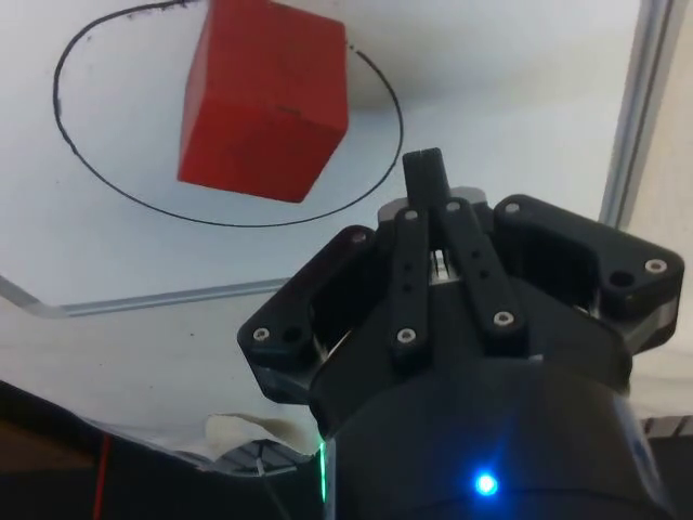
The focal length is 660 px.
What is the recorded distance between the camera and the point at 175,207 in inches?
14.05

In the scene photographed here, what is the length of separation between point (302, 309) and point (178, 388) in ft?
1.75

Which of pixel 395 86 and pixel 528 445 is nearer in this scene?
pixel 528 445

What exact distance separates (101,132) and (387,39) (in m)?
0.14

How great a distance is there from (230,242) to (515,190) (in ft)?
0.55

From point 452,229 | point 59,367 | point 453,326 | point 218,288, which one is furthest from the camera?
point 59,367

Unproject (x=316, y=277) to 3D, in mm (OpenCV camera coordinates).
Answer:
(-8, 2, 172)

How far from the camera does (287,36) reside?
0.769 feet

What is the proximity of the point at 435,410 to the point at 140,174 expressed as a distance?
0.26m

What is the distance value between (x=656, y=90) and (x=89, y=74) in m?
0.24

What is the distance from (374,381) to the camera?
13.5cm

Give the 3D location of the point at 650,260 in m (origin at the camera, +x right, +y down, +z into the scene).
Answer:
(0.068, -0.003, 0.149)

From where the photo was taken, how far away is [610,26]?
0.26 m

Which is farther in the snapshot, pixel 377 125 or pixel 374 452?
pixel 377 125

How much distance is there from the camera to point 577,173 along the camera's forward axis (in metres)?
0.34

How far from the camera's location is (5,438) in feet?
3.12

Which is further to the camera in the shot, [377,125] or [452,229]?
[377,125]

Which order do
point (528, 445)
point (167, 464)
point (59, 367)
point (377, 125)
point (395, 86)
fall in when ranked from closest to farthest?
point (528, 445), point (395, 86), point (377, 125), point (59, 367), point (167, 464)

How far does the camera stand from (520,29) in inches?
10.05

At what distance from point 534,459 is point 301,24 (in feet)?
0.62

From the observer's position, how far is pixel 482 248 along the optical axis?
0.16 m

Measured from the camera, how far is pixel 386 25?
0.25 m

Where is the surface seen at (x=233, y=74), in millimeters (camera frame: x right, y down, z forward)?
(-37, -64, 216)
